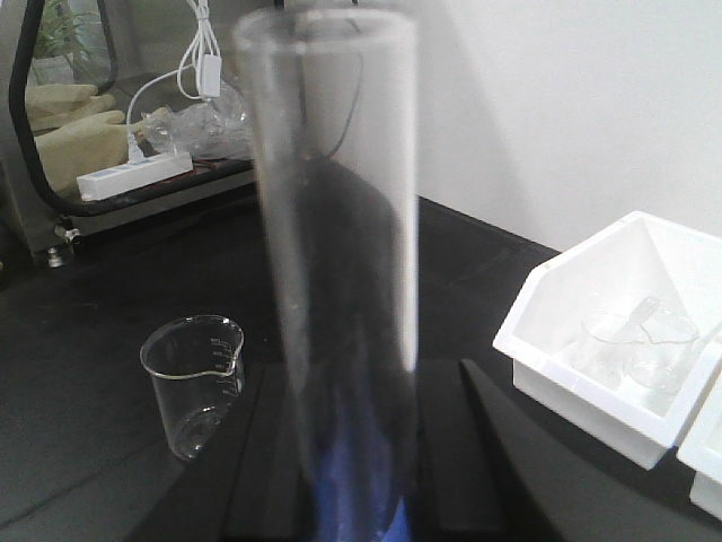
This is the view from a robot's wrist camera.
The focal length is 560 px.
Say the depth of the point at (151, 207). (in centimeters)
around 86.7 cm
Does the point at (666, 143) or the point at (438, 457) sit farther from the camera?
the point at (666, 143)
camera distance: the point at (357, 84) less than the point at (5, 18)?
yes
Length of the straight line joining the point at (357, 84) and the point at (5, 18) in centimeters?
around 74.8 cm
